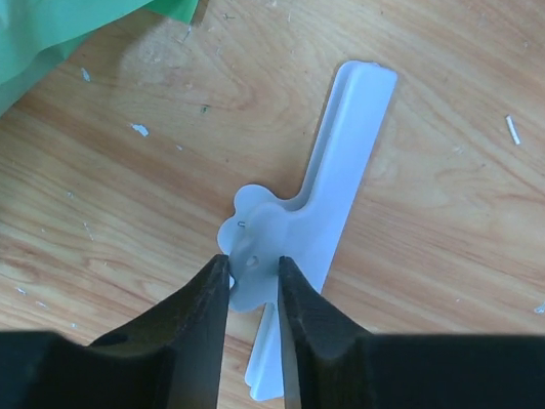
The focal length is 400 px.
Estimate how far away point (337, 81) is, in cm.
14.1
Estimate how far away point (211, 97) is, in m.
0.14
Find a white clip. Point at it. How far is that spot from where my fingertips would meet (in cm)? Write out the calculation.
Where the fingertips would meet: pixel (253, 268), depth: about 14.9 cm
White clip: pixel (301, 228), depth: about 15.1 cm
Ahead = object depth - fingertip depth = 15.1 - 14.9 = 0.2 cm
Right of the fingertips: about 1.8 cm
Down from the fingertips: about -1.5 cm
Straight-line distance = sqrt(ahead^2 + right^2 + down^2) = sqrt(0.2^2 + 1.8^2 + (-1.5)^2) = 2.4 cm
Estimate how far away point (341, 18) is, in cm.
13.6
